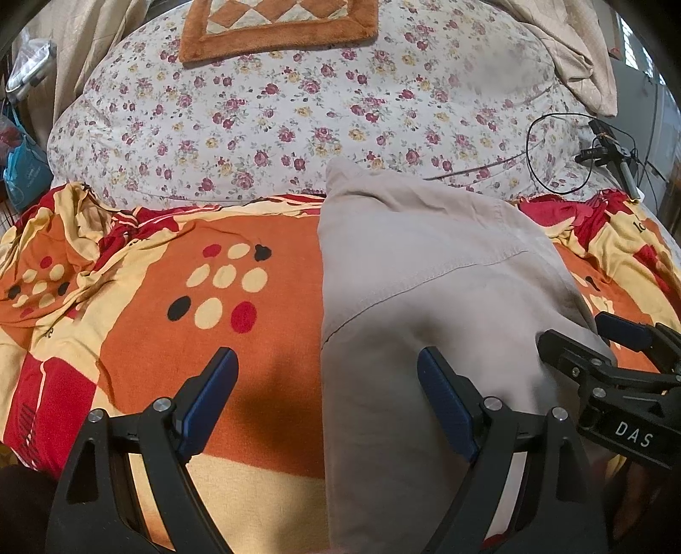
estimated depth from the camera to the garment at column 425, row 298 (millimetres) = 141
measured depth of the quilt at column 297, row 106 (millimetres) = 390
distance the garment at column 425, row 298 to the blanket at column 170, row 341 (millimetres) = 210
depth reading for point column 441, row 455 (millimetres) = 85
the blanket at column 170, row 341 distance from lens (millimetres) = 200
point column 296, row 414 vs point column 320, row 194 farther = point column 320, row 194
